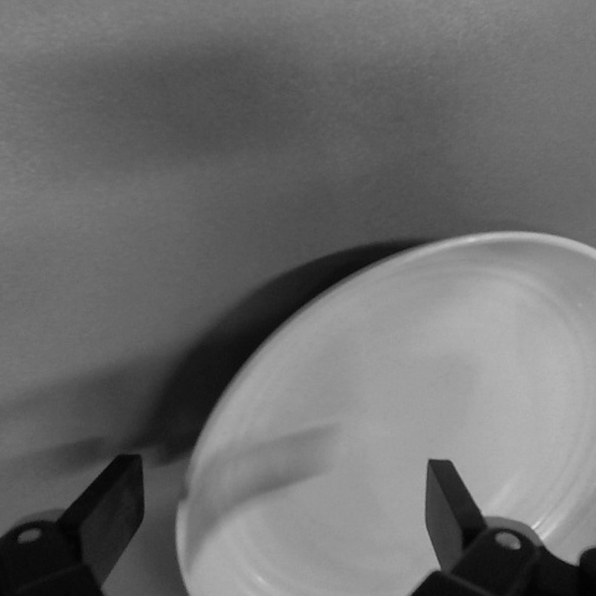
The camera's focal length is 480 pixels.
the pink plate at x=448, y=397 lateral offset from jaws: 2.4 inches to the right.
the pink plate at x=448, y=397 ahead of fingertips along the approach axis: 1.0 inches.
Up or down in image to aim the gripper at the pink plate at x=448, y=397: Up.
